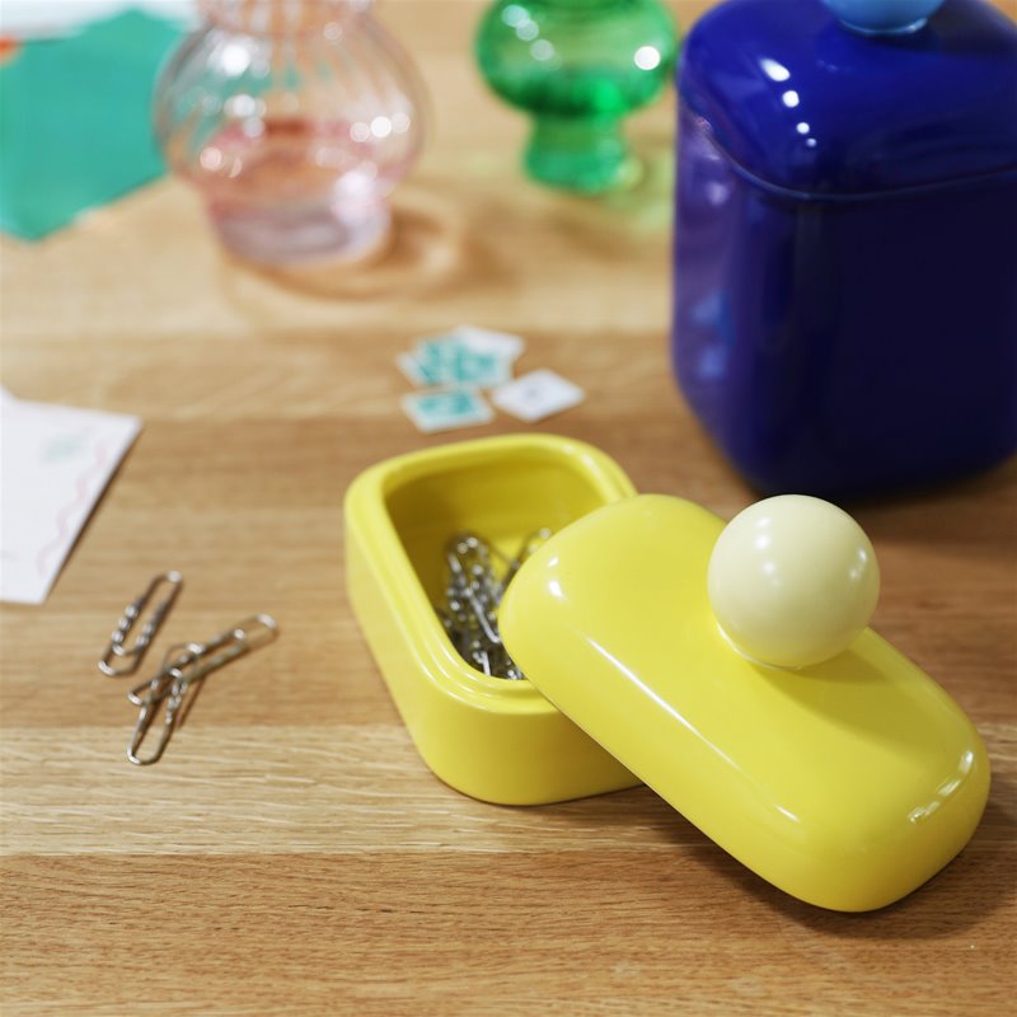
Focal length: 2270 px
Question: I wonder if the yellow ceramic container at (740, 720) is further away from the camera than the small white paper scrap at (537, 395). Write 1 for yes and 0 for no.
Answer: 0

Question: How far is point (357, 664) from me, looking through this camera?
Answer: approx. 492 mm

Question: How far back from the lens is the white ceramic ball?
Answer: approx. 410 mm

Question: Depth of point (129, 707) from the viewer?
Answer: approx. 480 mm

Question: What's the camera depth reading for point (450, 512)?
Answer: approx. 514 mm

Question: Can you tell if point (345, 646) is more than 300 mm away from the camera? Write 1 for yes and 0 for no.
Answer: 1

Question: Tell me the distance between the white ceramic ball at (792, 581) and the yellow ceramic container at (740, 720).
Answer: approx. 29 mm

